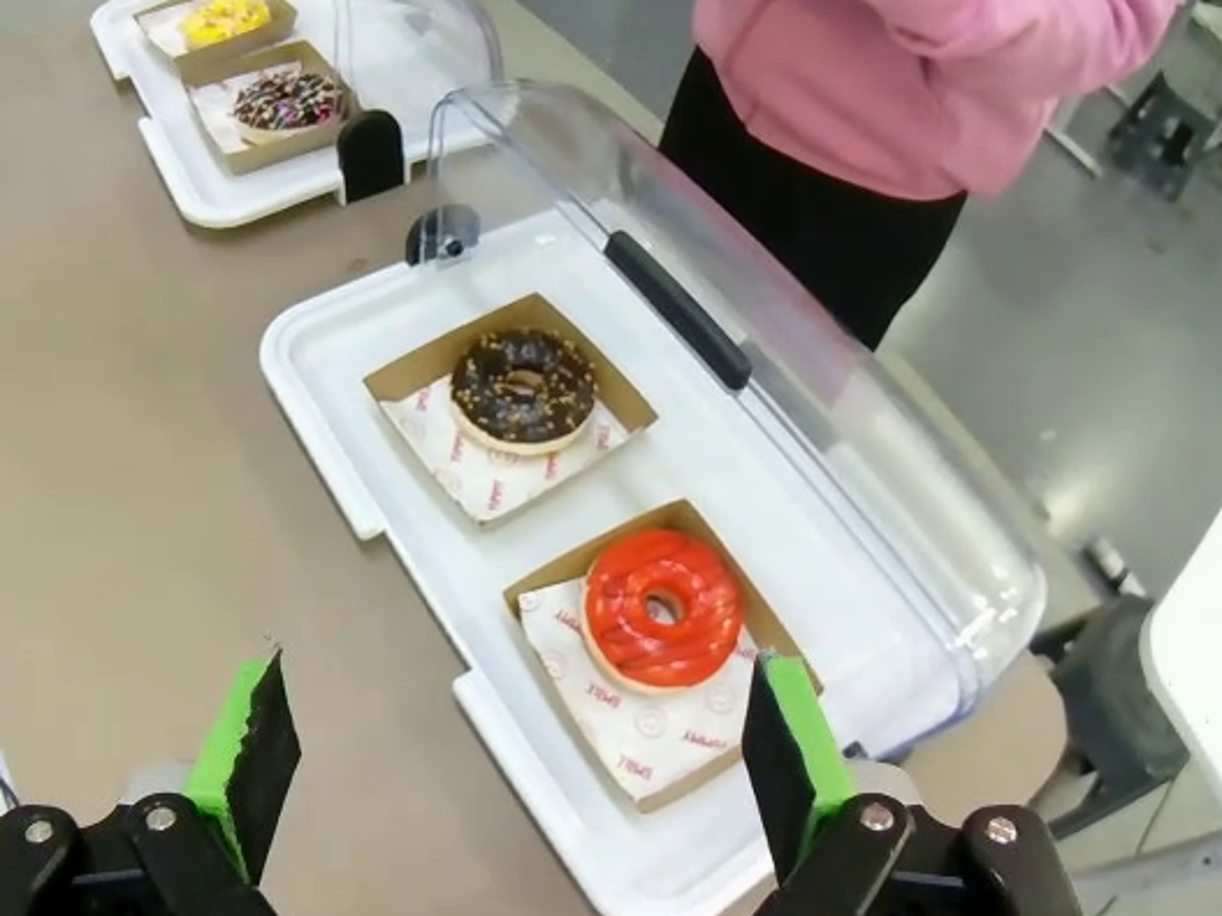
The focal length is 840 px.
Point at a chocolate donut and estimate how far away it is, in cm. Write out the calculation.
Location: (525, 381)
Edge pixels: (451, 391), (594, 391)
Size in pixels = 594 - 451 = 143 px
Real size: about 9.1 cm
Depth = focal length * real size / size in pixels = 840 * 9.1 / 143 = 53.5 cm
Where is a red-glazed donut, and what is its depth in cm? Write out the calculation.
Location: (652, 652)
Edge pixels: (664, 529), (664, 689)
Size in pixels = 689 - 529 = 160 px
Real size: about 9.1 cm
Depth = focal length * real size / size in pixels = 840 * 9.1 / 160 = 47.8 cm
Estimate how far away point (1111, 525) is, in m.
1.685
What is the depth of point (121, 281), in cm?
59.8
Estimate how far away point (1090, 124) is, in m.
2.742
